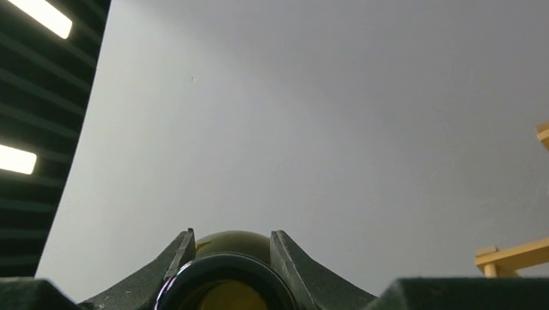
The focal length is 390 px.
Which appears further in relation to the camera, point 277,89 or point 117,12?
point 117,12

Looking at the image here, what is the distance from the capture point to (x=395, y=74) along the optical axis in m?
0.63

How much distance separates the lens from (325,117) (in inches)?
25.56

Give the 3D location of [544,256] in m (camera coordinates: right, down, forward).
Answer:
(0.238, 0.090, 0.368)

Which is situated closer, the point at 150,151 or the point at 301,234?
the point at 301,234

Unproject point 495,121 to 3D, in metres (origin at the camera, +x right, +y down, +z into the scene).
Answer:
(0.321, -0.050, 0.596)

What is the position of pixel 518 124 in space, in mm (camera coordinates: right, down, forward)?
(349, -45, 589)

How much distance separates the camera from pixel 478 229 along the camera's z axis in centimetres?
58.2

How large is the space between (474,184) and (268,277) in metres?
0.58

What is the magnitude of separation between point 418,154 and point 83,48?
2.17 metres

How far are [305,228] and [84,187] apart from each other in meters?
0.43

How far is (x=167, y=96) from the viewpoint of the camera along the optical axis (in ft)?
2.35

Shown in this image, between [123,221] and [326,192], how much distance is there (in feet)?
1.22

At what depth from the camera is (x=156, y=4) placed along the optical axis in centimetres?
74.9

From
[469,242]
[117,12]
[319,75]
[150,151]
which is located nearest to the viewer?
[469,242]

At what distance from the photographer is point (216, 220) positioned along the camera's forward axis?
66.4 cm

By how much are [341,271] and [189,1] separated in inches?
22.02

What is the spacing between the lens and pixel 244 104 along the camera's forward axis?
2.239ft

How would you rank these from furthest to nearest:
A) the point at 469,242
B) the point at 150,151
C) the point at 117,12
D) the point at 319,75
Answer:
the point at 117,12 → the point at 150,151 → the point at 319,75 → the point at 469,242

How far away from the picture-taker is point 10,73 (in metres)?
1.81

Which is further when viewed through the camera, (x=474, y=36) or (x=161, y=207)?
(x=161, y=207)

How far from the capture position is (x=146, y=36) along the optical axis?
0.74 m

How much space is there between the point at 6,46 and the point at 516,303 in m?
2.25
